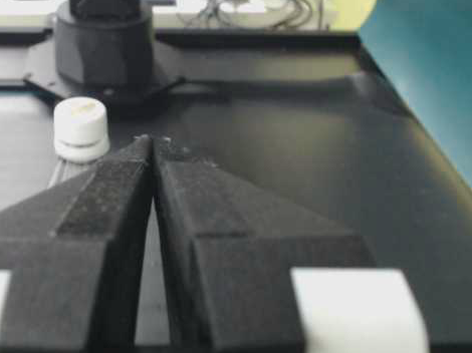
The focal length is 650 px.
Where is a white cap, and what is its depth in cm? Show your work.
Location: (81, 137)
Endpoints: (81, 97), (81, 162)
Size in the image = 162 - 97 = 65 px
Real size: about 4.0 cm
Depth = focal length * real size / size in the image = 650 * 4.0 / 65 = 40.0 cm
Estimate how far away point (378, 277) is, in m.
0.074
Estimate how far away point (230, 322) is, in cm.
7.6
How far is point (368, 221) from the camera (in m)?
0.618
